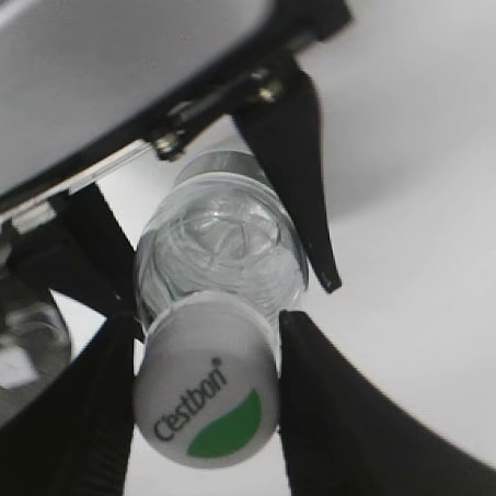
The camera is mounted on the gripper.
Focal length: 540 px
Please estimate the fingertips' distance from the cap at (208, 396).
0.7 inches
